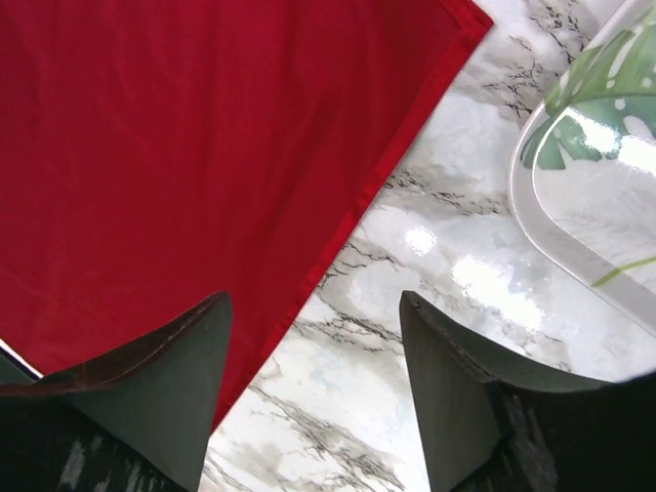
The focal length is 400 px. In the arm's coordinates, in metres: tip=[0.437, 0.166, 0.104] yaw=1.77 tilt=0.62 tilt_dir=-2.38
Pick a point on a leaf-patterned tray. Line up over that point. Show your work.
Leaf-patterned tray: pixel (581, 189)
Going straight down, the gripper lands at: (373, 232)
Offset right in the image ≈ 0.096 m
Offset up in the image ≈ 0.032 m
Image right, in the arm's axes = (cos(yaw), sin(yaw)) = (cos(1.77), sin(1.77)) = (-0.198, 0.980)
Image up, in the arm's axes = (-sin(yaw), cos(yaw)) = (-0.980, -0.198)
Move = offset right * image right + offset up * image up = 0.096 * (-0.198, 0.980) + 0.032 * (-0.980, -0.198) = (-0.050, 0.088) m
New position = tip + move = (0.437, 0.166) + (-0.050, 0.088) = (0.387, 0.254) m
Distance to move = sqrt((-0.050)^2 + 0.088^2) = 0.101 m
Lined up already (within 0.02 m)? 0.101 >= 0.02, so no
